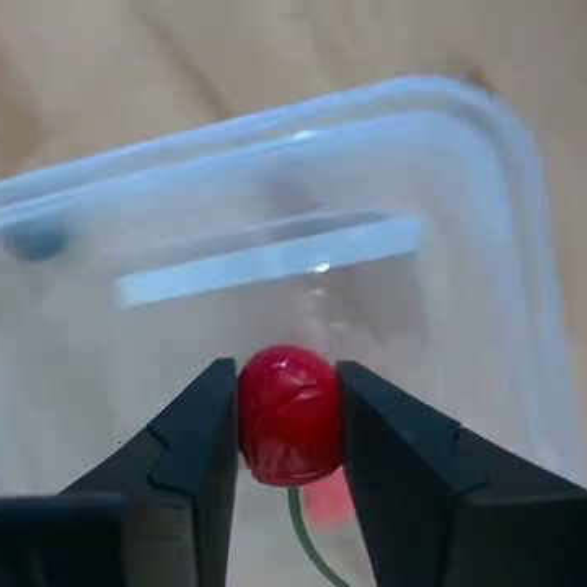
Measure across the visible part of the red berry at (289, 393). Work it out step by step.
Real span ≈ 2.5 cm
Edge pixels: (287, 345), (293, 484)
Span in pixels = √((293 - 287)² + (484 - 345)²) = 139 px
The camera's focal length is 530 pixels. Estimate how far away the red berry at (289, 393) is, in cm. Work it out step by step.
Distance from the camera = focal length · real span / span in pixels = 530 · 2.5 / 139 = 9.5 cm
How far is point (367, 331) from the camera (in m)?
0.187
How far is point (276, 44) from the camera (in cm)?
18.1
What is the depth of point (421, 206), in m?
0.175
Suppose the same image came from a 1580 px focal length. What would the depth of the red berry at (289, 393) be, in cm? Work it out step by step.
Distance from the camera = focal length · real span / span in pixels = 1580 · 2.5 / 139 = 28.4 cm
